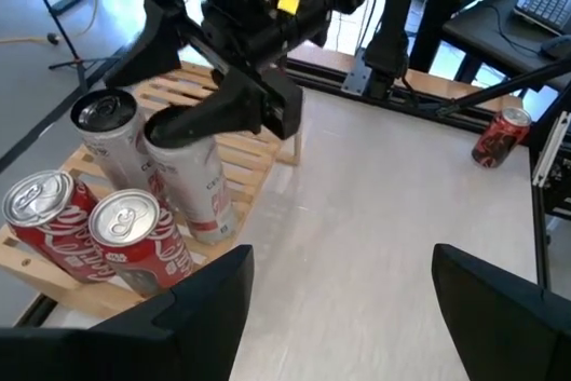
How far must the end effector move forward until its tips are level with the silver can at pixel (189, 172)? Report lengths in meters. 0.185 meters along the approach axis.
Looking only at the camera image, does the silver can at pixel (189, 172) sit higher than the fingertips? Yes.
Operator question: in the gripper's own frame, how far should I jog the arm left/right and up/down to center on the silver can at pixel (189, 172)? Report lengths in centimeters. It's 10.9 centimeters to the left and 2.4 centimeters down in the gripper's frame.
